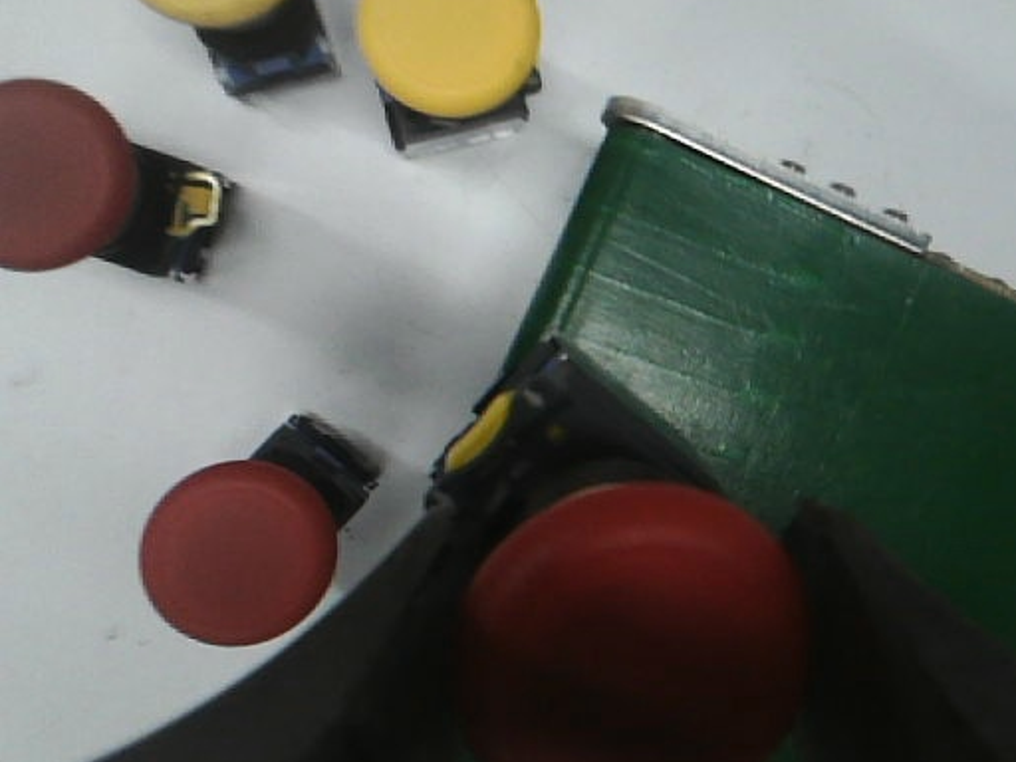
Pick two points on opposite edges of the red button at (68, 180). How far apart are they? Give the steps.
Actual size ≈ 3.5 cm
Edge pixels: (68, 86), (68, 262)
Apparent size = 262 - 86 = 176 px
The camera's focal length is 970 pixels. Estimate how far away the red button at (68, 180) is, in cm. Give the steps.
Depth = focal length * actual size / apparent size = 970 * 3.5 / 176 = 19.3 cm
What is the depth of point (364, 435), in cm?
27.9
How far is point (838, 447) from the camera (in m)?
0.230
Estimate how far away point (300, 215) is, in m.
0.274
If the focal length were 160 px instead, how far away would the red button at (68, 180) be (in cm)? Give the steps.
Depth = focal length * actual size / apparent size = 160 * 3.5 / 176 = 3.2 cm
